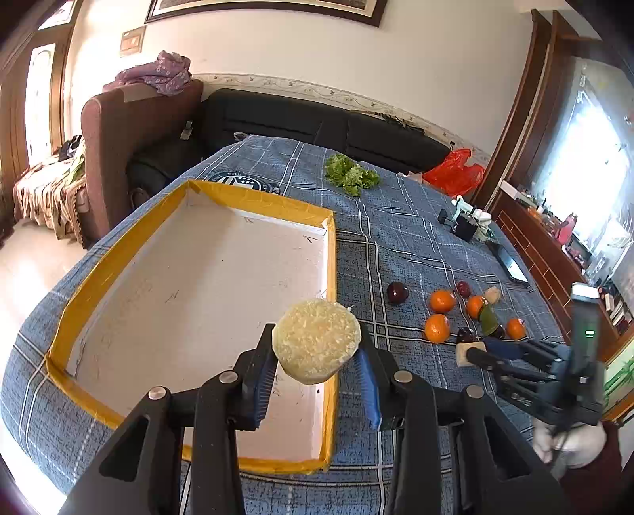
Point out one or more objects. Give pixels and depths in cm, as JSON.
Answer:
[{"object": "yellow-rimmed white tray", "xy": [131, 242], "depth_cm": 21.1}]

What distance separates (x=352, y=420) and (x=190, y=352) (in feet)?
0.485

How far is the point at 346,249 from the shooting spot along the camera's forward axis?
35.1cm

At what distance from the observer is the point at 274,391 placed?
0.176 meters

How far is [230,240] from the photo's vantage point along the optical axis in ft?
0.976

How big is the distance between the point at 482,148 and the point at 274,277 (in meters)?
2.084

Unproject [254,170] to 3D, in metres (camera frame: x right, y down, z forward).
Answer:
(-0.127, -0.202, 0.472)

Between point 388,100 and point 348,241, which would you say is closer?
point 348,241

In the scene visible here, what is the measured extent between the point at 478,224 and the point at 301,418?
55.5cm

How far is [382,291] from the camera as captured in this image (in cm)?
30.4

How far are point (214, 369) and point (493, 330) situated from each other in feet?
1.126

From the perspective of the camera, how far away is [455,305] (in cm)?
31.8

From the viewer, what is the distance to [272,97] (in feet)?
4.186

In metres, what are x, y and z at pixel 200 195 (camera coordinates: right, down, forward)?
(-0.172, -0.107, 0.324)

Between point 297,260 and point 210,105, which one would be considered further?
point 210,105

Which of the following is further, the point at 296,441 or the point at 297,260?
the point at 297,260

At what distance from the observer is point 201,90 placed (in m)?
1.291

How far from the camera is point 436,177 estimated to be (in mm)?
1181
